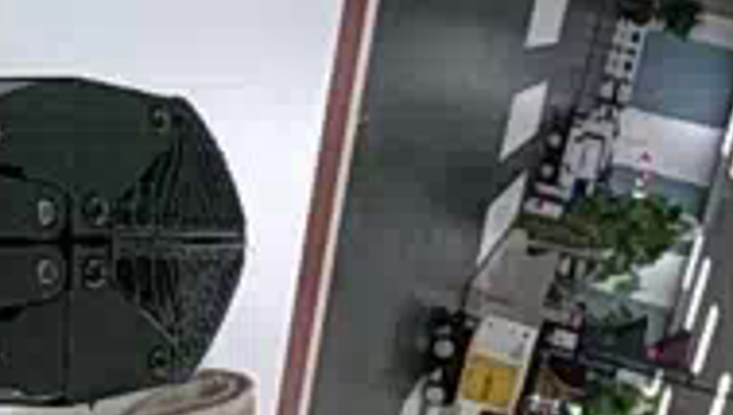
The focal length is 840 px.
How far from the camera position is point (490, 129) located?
6.155 m

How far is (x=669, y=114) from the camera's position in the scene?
15.124 meters

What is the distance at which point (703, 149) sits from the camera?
588.85 inches

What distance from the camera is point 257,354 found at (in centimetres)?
64.9

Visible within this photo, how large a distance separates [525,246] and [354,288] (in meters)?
5.279

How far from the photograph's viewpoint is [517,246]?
8731 millimetres

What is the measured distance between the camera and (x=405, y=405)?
222.46 inches

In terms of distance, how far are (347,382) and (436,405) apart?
2546 millimetres

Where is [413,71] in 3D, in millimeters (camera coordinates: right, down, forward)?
(235, -629, 3959)

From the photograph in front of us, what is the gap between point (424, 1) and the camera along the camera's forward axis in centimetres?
385.3

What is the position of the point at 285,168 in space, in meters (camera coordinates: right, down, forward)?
(-0.053, -0.027, 0.607)

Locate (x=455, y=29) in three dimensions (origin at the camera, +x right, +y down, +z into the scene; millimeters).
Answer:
(488, -942, 4468)

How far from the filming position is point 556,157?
32.682 ft

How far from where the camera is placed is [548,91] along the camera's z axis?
876.1cm
